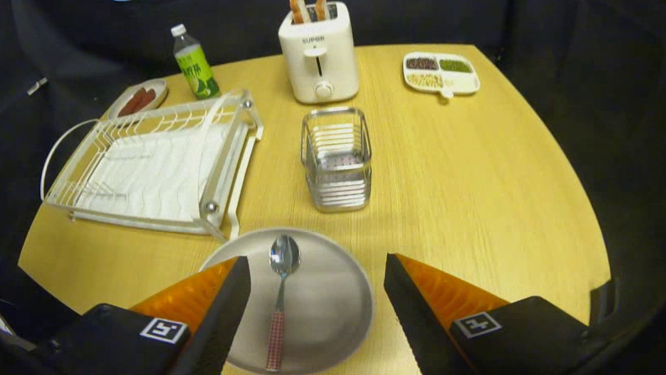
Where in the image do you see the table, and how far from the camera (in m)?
[488,179], 0.334 m

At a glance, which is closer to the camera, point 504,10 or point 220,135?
point 220,135

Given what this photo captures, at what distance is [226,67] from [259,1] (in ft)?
0.729

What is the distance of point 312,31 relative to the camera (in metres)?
0.349

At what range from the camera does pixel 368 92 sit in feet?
1.555

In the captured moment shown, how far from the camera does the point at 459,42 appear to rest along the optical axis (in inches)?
26.64

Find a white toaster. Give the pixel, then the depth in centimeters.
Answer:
(319,52), 36.4 centimeters

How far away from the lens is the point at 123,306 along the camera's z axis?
267 mm

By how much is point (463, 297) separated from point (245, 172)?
35.5cm

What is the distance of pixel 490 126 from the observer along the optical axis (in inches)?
15.45

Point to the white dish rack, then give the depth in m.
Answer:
(156, 166), 0.408 m

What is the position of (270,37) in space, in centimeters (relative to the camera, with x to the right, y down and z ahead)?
(-16.6, -45.6, 61.9)

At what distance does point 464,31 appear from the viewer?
2.106 ft

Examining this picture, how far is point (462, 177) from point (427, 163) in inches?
2.15

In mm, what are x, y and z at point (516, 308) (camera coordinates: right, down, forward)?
(67, 54, 75)

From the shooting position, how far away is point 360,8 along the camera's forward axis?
56.9 centimetres

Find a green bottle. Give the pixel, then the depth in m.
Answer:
[193, 64], 0.430 m

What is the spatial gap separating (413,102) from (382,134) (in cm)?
11.1

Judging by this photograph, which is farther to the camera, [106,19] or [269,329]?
[106,19]

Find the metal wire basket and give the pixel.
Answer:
(337, 158)

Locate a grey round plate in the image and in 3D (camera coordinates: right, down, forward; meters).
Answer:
[324,303], at (-0.007, 0.139, 0.263)

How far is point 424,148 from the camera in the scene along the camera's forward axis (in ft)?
1.248

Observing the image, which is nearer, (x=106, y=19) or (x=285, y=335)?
(x=285, y=335)
